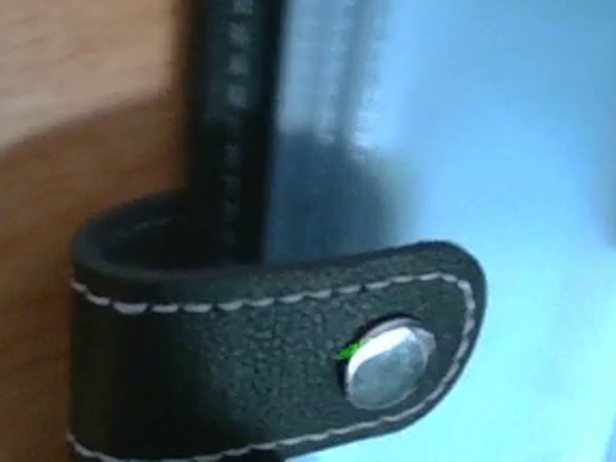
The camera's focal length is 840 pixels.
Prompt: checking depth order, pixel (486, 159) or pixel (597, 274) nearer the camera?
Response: Pixel (486, 159)

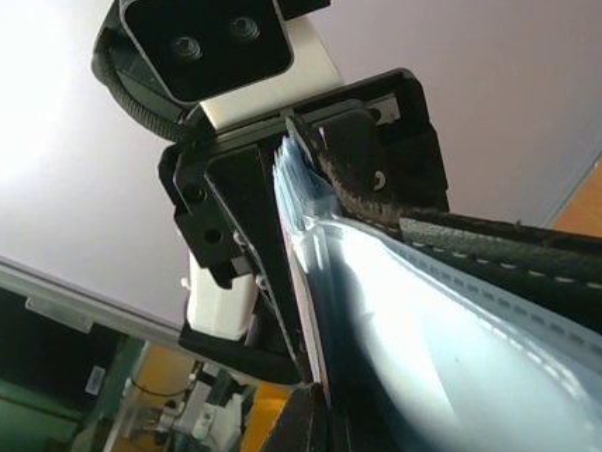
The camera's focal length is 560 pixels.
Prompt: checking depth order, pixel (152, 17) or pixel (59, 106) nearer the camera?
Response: Pixel (152, 17)

